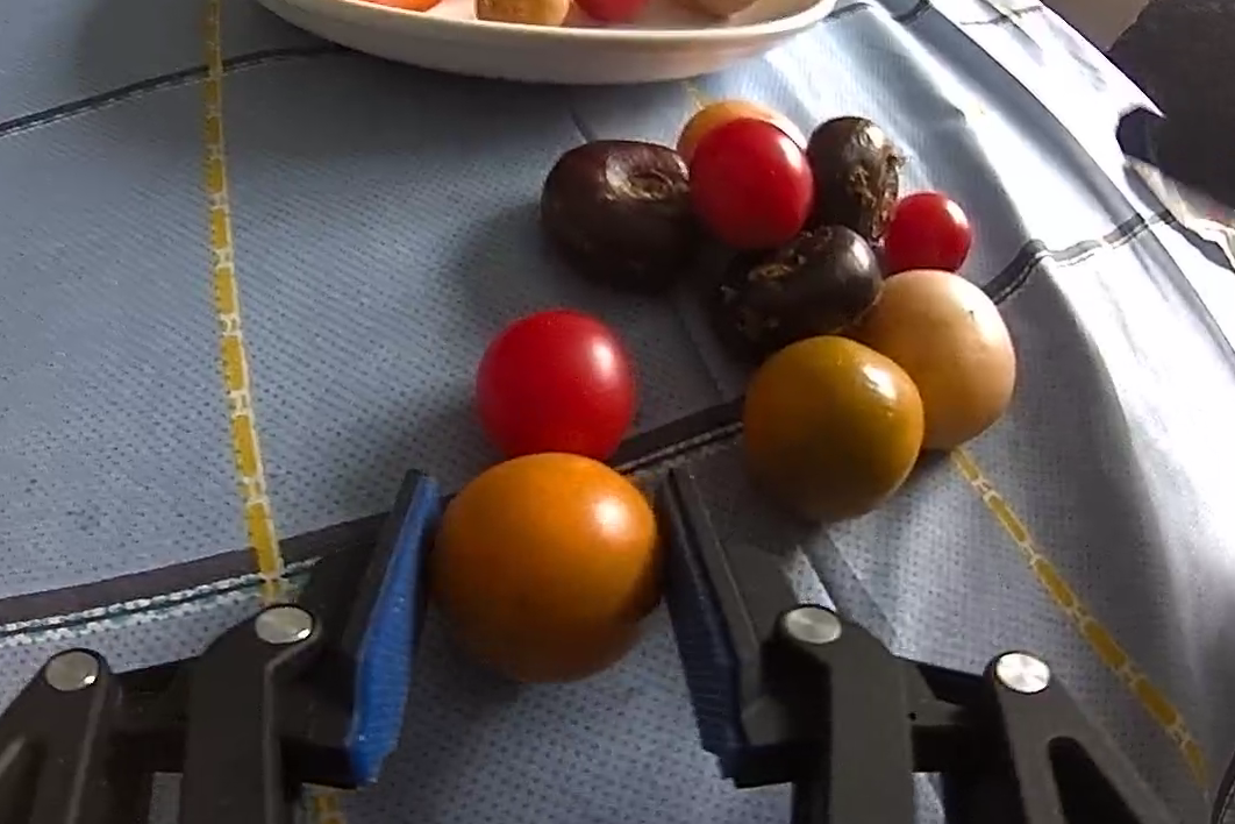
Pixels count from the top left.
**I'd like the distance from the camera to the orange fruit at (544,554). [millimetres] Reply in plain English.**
In camera coordinates, the orange fruit at (544,554) has a depth of 92 mm.

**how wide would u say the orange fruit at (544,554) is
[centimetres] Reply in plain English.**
For the orange fruit at (544,554), the width is 3.3 cm.

